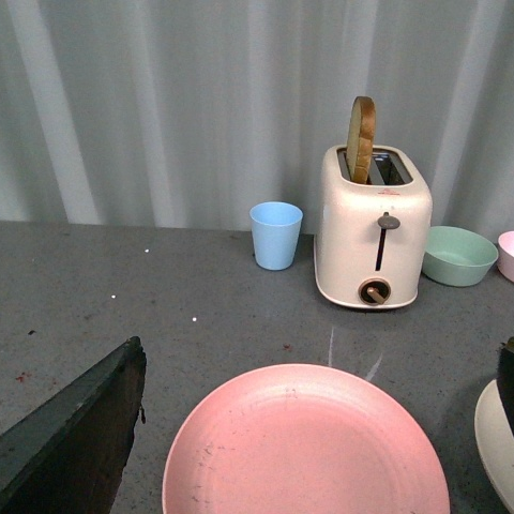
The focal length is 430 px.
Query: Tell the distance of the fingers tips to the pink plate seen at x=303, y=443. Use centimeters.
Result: 33.2
